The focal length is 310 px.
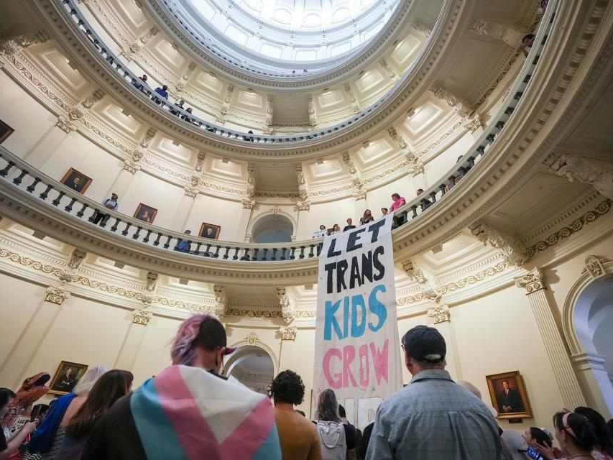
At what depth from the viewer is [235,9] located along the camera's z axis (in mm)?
20799

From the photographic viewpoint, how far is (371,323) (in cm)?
537

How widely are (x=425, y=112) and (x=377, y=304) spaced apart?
8524mm

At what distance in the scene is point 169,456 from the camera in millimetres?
1019

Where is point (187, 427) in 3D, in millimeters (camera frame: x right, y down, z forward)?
(-395, 656, 1063)

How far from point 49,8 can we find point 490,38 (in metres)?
12.9

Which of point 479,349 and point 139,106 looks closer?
point 479,349

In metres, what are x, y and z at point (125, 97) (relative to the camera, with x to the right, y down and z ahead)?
(-6.47, -4.76, 11.54)

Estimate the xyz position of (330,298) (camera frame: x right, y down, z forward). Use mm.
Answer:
(506, 1387, 6340)

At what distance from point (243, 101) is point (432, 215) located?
1317 centimetres

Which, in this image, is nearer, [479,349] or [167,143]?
[479,349]

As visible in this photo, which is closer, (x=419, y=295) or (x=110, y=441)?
(x=110, y=441)

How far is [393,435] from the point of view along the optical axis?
169cm

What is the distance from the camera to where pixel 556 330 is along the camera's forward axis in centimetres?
579

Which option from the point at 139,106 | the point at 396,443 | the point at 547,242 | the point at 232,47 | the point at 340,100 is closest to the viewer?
the point at 396,443

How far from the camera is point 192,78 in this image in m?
16.0

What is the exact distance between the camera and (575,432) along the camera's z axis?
7.72 feet

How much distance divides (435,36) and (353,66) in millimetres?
5782

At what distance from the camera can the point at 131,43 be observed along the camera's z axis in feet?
46.9

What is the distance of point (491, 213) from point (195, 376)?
6.77 meters

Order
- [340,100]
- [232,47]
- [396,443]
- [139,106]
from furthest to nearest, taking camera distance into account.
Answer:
1. [232,47]
2. [340,100]
3. [139,106]
4. [396,443]

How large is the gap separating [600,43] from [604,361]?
5.21 metres

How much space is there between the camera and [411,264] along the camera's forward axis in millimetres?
8303
